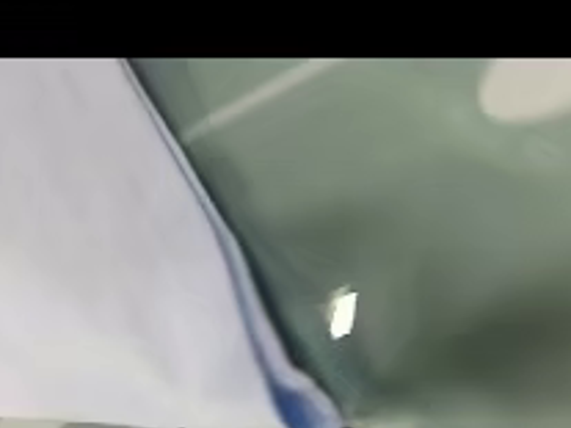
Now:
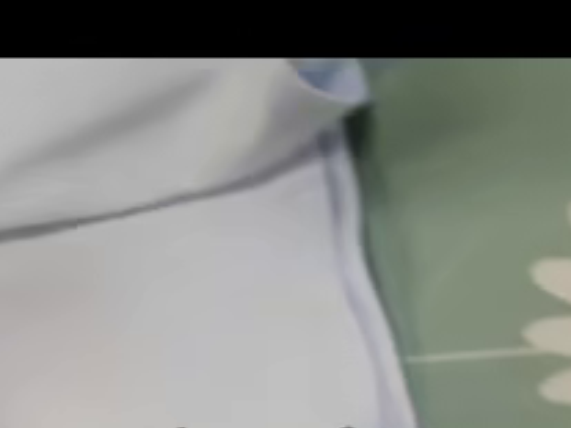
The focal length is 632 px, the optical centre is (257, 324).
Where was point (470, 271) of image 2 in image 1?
out of view
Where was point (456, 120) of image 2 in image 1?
out of view
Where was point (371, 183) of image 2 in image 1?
out of view
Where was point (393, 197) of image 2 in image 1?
out of view
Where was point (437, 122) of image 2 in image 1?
out of view
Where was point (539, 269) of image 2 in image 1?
out of view
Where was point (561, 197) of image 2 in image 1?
out of view
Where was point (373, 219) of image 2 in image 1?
out of view
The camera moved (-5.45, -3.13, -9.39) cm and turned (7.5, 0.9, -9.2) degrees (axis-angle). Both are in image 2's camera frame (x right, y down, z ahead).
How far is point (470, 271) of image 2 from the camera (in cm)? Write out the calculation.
In image 1: out of view, so can't triangulate
Depth by eye ≈ 19.9 cm
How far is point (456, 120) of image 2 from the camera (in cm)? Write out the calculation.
In image 1: out of view, so can't triangulate
Depth by eye ≈ 17.9 cm
